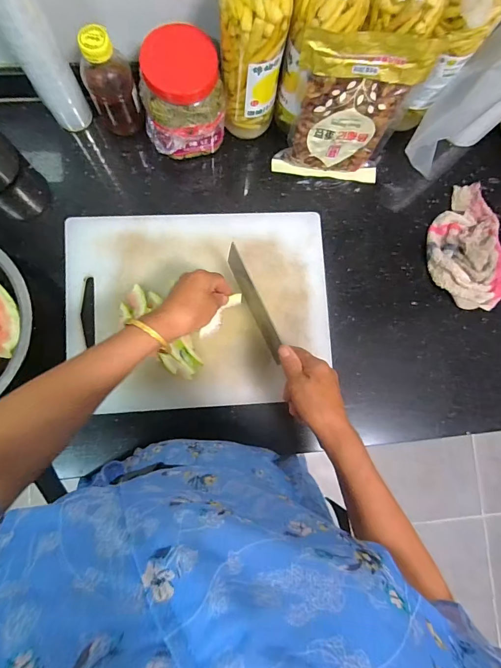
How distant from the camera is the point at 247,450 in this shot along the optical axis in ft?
1.449

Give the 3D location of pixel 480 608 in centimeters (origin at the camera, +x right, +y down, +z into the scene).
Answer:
(84.0, 100.1, 135.0)

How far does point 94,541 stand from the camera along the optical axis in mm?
162

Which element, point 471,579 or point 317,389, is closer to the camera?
point 317,389

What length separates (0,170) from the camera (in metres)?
0.540

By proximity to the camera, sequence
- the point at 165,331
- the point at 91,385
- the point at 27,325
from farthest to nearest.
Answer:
the point at 27,325 > the point at 165,331 > the point at 91,385

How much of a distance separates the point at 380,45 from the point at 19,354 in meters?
0.585

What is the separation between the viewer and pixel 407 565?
34.1cm

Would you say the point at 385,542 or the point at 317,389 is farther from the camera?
the point at 317,389

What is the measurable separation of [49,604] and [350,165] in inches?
25.23

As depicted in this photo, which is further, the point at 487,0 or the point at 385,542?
the point at 487,0

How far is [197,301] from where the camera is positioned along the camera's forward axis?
42.9cm

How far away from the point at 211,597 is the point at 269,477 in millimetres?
257

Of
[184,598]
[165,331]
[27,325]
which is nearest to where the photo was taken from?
[184,598]

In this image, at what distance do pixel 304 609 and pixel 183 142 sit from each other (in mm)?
572

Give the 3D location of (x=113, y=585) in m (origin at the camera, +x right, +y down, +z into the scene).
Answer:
(-0.056, 0.103, 0.151)

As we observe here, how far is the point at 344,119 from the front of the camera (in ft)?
1.691

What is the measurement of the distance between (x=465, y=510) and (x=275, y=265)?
1.373m

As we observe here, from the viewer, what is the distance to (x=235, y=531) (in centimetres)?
18.4

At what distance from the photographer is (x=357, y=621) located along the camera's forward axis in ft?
0.524

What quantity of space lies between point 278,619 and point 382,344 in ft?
1.592

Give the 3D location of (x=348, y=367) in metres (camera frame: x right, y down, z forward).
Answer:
(0.153, 0.052, 0.578)

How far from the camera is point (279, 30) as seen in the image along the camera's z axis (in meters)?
0.422
